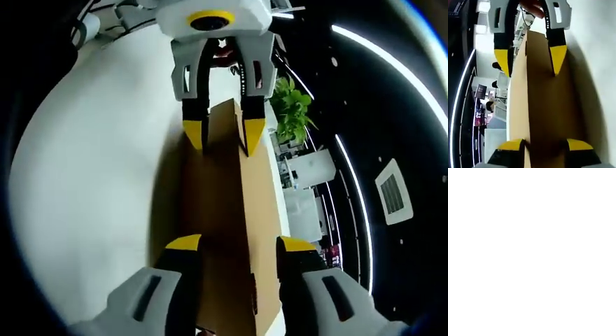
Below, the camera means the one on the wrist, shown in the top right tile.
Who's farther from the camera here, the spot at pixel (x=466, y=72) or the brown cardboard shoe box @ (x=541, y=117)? the spot at pixel (x=466, y=72)
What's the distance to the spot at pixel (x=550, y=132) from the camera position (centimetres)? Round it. 12 centimetres
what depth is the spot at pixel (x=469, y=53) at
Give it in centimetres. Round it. 450 centimetres
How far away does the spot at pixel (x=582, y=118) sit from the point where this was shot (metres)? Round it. 0.15 metres
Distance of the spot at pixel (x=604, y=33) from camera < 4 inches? no
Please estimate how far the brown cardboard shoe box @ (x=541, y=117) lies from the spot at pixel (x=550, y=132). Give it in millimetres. 21 millimetres
